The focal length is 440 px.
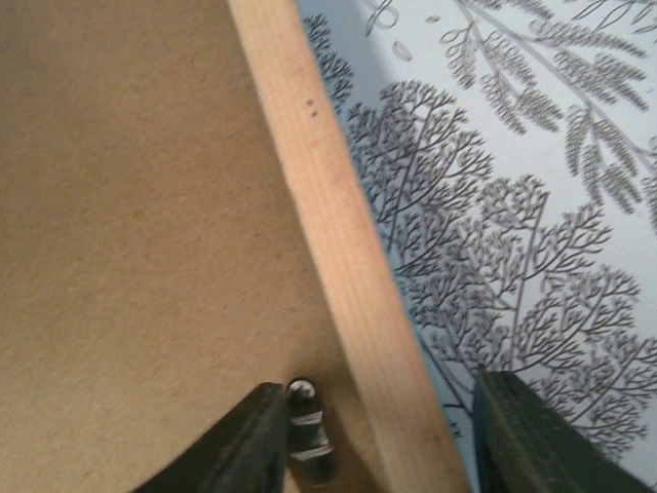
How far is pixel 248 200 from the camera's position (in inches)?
4.34

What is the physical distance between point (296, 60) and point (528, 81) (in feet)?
0.19

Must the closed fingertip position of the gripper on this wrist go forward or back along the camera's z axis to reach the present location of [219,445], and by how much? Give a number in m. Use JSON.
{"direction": "back", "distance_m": 0.029}

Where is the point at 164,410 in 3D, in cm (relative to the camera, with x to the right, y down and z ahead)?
(-3.8, 3.8, 10.6)

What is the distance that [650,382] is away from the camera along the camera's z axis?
9.3 centimetres

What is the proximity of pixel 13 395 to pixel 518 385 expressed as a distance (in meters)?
0.12

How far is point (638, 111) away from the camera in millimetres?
101

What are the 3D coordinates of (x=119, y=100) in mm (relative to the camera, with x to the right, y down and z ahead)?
(-54, -38, 121)

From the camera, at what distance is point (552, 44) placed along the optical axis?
0.351 feet

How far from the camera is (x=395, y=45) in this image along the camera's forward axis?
115mm

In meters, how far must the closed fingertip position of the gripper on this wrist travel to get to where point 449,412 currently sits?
0.02

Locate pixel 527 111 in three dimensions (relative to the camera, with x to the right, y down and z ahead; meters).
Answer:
(0.050, -0.034, 0.106)

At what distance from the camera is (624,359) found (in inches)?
3.72

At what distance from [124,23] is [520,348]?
0.13 meters

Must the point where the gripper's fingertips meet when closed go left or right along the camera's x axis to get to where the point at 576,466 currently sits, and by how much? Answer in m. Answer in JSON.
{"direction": "right", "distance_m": 0.020}

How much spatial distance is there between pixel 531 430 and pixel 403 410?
1.07 inches

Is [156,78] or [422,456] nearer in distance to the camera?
[422,456]

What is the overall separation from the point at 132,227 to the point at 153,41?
0.166ft

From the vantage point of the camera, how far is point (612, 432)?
9.3 centimetres

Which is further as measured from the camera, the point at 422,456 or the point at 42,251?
the point at 42,251

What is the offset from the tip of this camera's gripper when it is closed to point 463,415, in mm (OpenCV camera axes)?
(21, 5, 6)

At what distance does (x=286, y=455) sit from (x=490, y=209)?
0.07 metres

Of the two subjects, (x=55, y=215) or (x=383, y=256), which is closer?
(x=383, y=256)

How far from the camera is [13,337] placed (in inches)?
4.51

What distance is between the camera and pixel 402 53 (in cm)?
11.5
